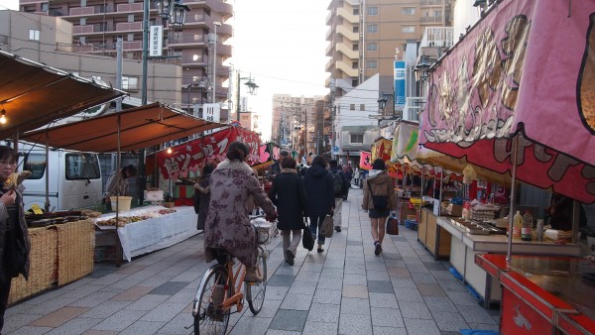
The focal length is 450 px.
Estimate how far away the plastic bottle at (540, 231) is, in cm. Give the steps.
Opposite edges: (540, 218), (539, 241)
Real size ≈ 28.3 cm
Size in the image = sqrt((540 - 539)^2 + (241 - 218)^2) = 23 px
Distance = focal length * real size / size in the image = 450 * 28.3 / 23 = 553.7 cm
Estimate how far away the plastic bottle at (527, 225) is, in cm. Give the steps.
Opposite edges: (527, 209), (526, 240)
Real size ≈ 38.9 cm
Size in the image = sqrt((527 - 526)^2 + (240 - 209)^2) = 31 px
Distance = focal length * real size / size in the image = 450 * 38.9 / 31 = 564.7 cm
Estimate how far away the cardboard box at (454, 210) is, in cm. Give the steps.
Opposite edges: (446, 210), (462, 210)
Real size ≈ 32.3 cm
Size in the image = 462 - 446 = 16 px
Distance = focal length * real size / size in the image = 450 * 32.3 / 16 = 908.4 cm
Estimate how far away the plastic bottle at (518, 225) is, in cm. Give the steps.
Opposite edges: (518, 210), (516, 238)
Real size ≈ 36.1 cm
Size in the image = sqrt((518 - 516)^2 + (238 - 210)^2) = 28 px
Distance = focal length * real size / size in the image = 450 * 36.1 / 28 = 580.2 cm
